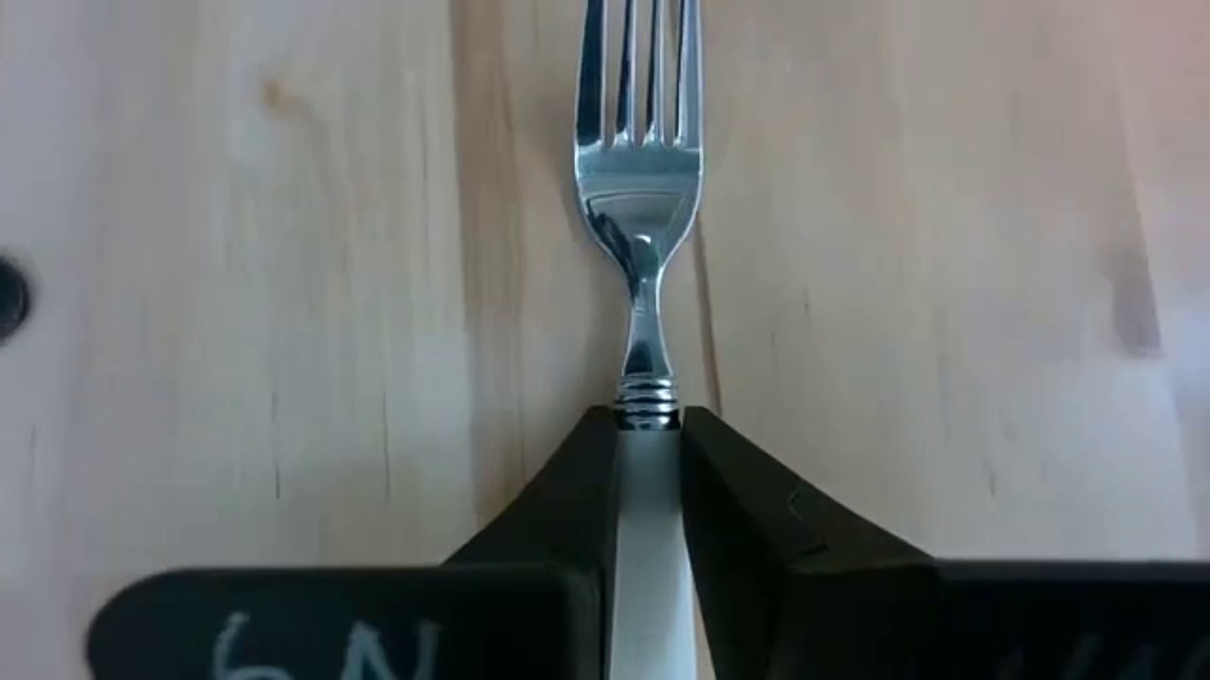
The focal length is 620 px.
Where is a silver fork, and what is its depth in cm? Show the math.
Location: (639, 167)
Edge pixels: (583, 214), (694, 214)
Apparent span = 694 - 583 = 111 px
Actual span ≈ 2.0 cm
Depth = focal length * actual span / apparent span = 620 * 2.0 / 111 = 11.2 cm
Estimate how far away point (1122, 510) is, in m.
0.111
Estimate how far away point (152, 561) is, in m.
0.107
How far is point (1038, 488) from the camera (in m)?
0.111
